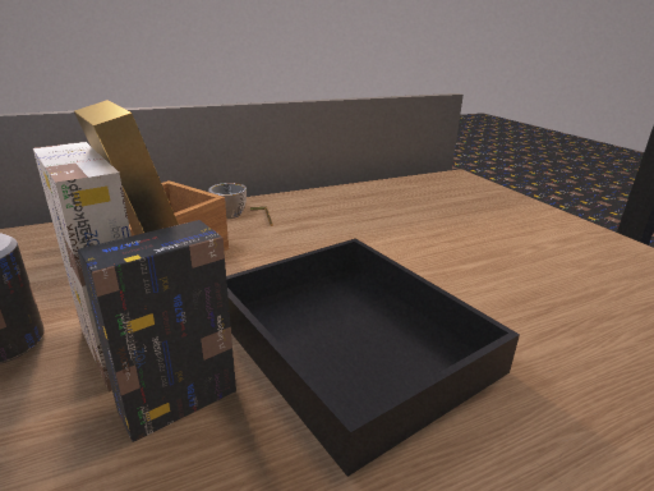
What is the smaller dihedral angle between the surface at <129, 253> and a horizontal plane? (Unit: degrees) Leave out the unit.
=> 1
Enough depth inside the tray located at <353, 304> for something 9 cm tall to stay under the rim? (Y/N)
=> N
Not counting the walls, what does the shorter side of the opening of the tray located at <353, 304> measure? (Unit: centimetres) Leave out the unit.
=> 19
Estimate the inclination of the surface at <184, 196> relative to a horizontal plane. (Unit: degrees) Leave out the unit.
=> 89
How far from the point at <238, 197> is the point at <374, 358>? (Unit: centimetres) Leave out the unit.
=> 40
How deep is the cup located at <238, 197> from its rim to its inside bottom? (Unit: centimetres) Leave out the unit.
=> 4
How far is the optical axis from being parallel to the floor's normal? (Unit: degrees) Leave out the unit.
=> 64
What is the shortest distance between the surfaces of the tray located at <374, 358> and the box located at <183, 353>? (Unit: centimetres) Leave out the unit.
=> 3
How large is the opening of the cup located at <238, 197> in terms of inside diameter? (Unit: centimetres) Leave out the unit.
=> 5
